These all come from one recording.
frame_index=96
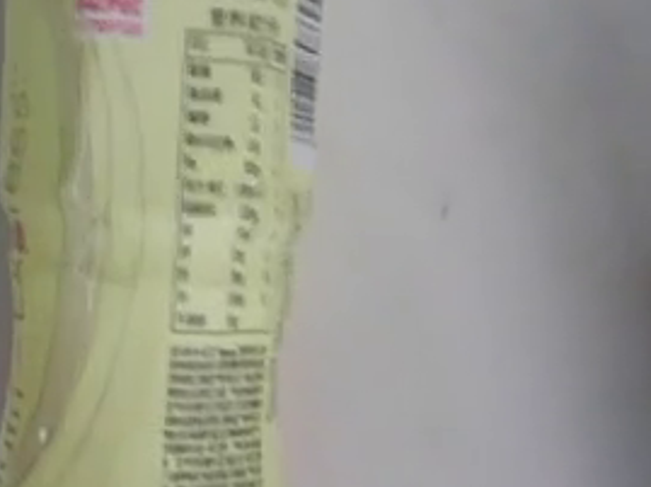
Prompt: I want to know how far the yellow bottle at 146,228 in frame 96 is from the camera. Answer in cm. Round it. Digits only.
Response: 22

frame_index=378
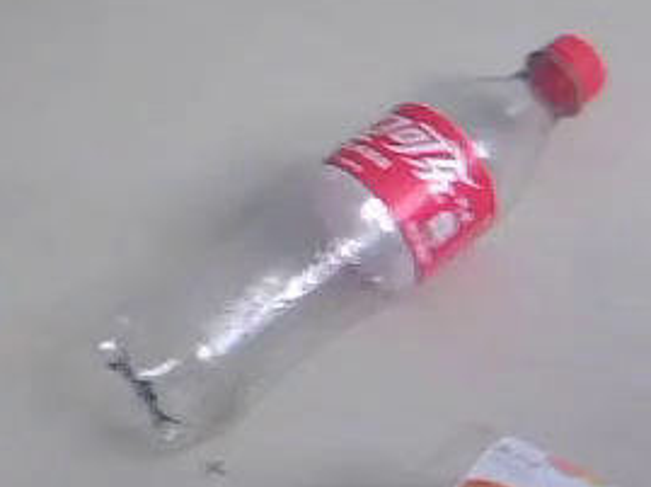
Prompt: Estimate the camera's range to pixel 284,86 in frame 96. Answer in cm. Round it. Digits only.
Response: 23

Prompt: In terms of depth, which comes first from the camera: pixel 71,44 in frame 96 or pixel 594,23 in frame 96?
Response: pixel 71,44 in frame 96

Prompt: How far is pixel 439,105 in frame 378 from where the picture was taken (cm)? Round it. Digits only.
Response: 48

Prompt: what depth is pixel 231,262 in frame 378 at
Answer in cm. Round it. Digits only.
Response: 46

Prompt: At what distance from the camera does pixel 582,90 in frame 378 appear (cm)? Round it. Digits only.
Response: 51

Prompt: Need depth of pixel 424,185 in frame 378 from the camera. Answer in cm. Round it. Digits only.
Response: 46

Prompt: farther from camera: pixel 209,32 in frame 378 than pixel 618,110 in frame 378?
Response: Yes.

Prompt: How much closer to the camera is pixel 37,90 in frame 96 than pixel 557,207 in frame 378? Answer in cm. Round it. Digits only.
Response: 29

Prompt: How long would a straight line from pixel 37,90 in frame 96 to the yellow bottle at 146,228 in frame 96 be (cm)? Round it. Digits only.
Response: 3

